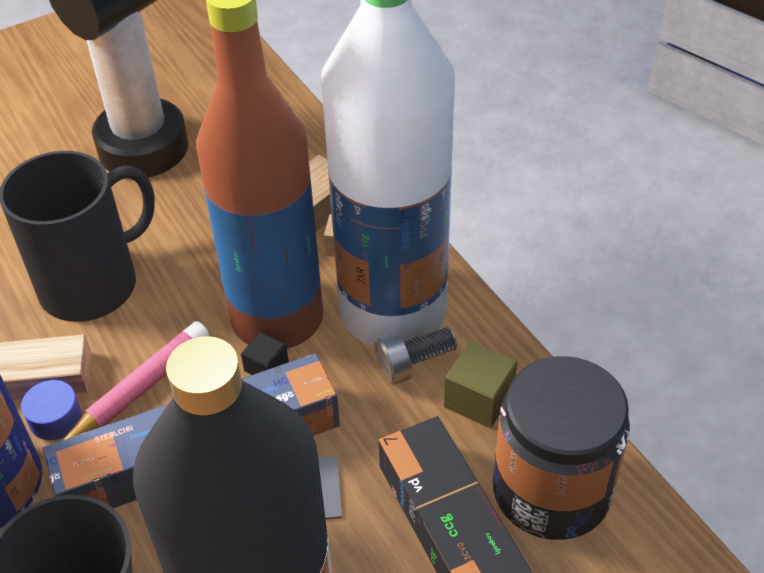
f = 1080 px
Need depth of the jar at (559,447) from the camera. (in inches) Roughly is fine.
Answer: 26 in
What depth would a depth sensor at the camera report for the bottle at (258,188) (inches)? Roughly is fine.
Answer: 29 in
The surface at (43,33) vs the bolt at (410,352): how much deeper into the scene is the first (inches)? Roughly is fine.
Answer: 13 in
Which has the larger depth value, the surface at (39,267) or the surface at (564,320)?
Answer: the surface at (564,320)
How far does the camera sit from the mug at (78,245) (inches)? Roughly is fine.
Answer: 32 in
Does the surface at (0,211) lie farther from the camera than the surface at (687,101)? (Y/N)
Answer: N
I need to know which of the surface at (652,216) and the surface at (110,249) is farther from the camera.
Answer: the surface at (652,216)
